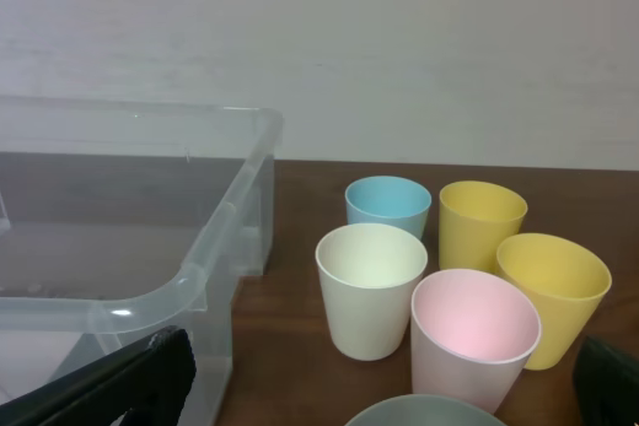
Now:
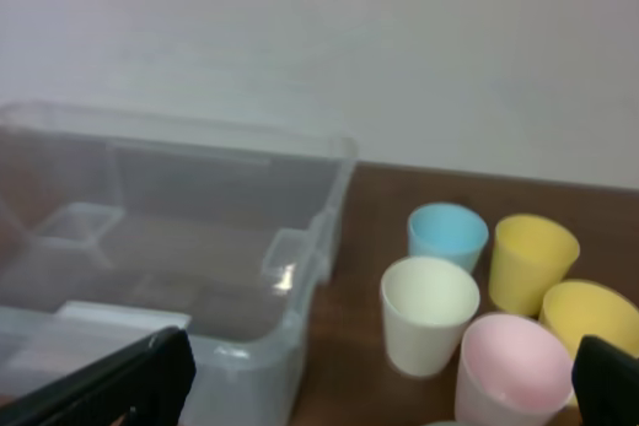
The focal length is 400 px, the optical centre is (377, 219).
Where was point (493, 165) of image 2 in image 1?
[432, 152]
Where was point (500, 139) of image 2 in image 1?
[437, 124]
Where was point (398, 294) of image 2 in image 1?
[336, 260]
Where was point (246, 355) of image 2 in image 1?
[128, 313]
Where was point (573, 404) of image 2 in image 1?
[542, 366]
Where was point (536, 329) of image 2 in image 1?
[493, 279]
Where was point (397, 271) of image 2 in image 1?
[334, 238]
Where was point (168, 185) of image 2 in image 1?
[64, 183]
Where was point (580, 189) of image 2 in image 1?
[520, 170]
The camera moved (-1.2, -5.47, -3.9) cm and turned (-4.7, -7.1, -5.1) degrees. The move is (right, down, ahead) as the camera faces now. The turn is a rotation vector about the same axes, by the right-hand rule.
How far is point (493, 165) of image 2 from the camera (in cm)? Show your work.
Match in image 1: (432, 152)
Lens distortion: small
With the camera's turn undone = (432, 152) rotated by (4.7, 7.1, 5.1) degrees = (493, 123)
Parallax in y = 123 − 165 = -42 px
Pixels from centre = 123 − 219 = -96 px
Depth = (focal length × move down − pixels from centre × move ahead) ÷ parallax = (400 × (-5.47) − (-96) × (-3.9)) ÷ (-42) = (-2188 − 374.4) ÷ (-42) = -2562.4 ÷ (-42) = 61.0 cm
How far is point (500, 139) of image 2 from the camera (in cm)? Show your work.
Match in image 1: (437, 124)
Lens distortion: small
With the camera's turn undone = (437, 124) rotated by (4.7, 7.1, 5.1) degrees = (501, 94)
Parallax in y = 94 − 139 = -45 px
Pixels from centre = 94 − 219 = -125 px
Depth = (focal length × move down − pixels from centre × move ahead) ÷ parallax = (400 × (-5.47) − (-125) × (-3.9)) ÷ (-45) = (-2188 − 487.5) ÷ (-45) = -2675.5 ÷ (-45) = 59.5 cm
